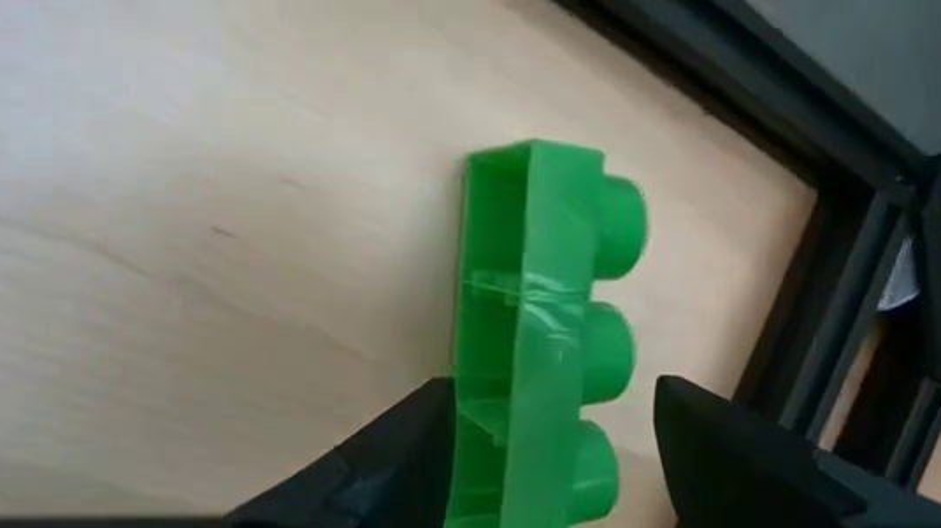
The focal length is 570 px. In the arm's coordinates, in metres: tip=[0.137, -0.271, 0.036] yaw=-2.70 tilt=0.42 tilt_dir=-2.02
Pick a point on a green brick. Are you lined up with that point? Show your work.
Green brick: pixel (538, 386)
Where the gripper would land: (545, 405)
Gap right in the image ≈ -0.001 m
Gap up in the image ≈ 0.004 m
Image right, in the arm's axes = (cos(yaw), sin(yaw)) = (cos(-2.70), sin(-2.70)) = (-0.904, -0.427)
Image up, in the arm's axes = (-sin(yaw), cos(yaw)) = (0.427, -0.904)
Move = gap right * image right + gap up * image up = -0.001 * (-0.904, -0.427) + 0.004 * (0.427, -0.904) = (0.003, -0.003) m
Target = tip + move = (0.137, -0.271) + (0.003, -0.003) = (0.140, -0.274) m
Distance to move = sqrt(0.003^2 + (-0.003)^2) = 0.004 m
Lined up (within 0.02 m)? 0.004 < 0.02, so yes
